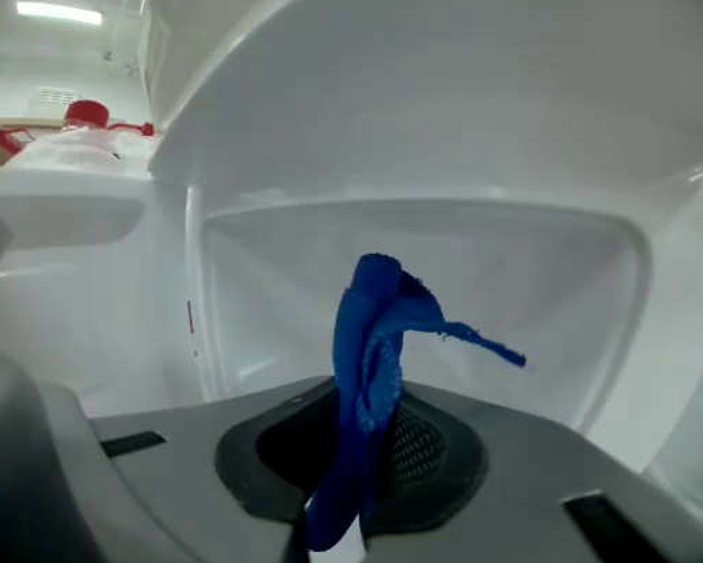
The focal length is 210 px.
Question: Guess how far pixel <323, 262> is from the lens.
Answer: 9.7 in

Question: What is the depth value of the blue cloth located at <369, 339>?
Answer: 3.5 in

Question: From the camera, how far is the open cabinet located at <501, 269>?
Answer: 6.7 in

Question: Next, the distance between pixel <485, 278> and the open cabinet located at <501, 269>.
Answer: 0.7 in

Question: If you stretched a string from pixel <362, 405> straight to pixel <368, 332>, how long would it be?
Answer: 1.3 in

Question: What distance separates pixel <368, 332> from the camera?
Answer: 3.6 in

